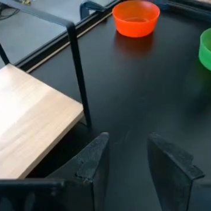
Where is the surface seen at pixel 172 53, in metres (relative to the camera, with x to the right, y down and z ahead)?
(0.156, -0.122, 0.440)

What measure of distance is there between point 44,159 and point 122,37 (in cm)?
35.3

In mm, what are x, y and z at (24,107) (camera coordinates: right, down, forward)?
(-127, 2, 302)

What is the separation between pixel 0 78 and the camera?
346mm

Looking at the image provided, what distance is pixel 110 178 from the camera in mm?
279

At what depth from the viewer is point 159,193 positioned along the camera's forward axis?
8.4 centimetres

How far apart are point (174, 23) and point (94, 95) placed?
1.077 feet

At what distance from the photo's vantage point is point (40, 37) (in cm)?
206.8

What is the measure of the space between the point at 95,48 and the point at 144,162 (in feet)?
0.994

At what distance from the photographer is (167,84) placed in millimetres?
383

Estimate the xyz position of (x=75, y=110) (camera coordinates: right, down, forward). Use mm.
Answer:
(-45, 8, 291)

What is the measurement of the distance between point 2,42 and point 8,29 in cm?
25.9

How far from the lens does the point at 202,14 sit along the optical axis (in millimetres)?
514

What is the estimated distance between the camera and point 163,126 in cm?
32.5

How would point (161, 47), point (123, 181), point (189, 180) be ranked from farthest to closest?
point (161, 47) → point (123, 181) → point (189, 180)

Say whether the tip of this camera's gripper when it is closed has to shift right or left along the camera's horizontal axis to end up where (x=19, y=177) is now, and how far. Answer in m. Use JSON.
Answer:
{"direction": "left", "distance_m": 0.120}

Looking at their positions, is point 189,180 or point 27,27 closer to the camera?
point 189,180

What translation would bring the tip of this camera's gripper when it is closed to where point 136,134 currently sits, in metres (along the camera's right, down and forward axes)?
(0.039, 0.029, 0.210)

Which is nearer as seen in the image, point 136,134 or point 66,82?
point 136,134

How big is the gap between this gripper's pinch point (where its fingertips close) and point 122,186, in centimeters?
18.8

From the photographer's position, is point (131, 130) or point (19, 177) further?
point (131, 130)

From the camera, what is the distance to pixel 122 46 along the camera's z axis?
469mm

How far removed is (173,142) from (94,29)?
1.233 ft

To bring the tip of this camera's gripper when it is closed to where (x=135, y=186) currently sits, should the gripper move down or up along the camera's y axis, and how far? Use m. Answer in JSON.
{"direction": "down", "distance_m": 0.096}

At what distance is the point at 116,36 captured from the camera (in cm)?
49.7

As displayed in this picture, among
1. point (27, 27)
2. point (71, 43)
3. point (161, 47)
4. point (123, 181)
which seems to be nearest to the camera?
point (71, 43)

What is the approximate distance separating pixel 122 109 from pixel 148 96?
59 mm
